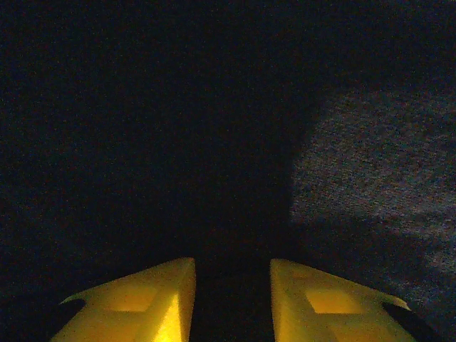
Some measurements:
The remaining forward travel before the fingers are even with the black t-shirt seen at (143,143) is 9 millimetres.
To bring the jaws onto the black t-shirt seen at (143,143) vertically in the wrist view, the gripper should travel 42 millimetres up.
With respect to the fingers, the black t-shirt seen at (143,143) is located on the left.
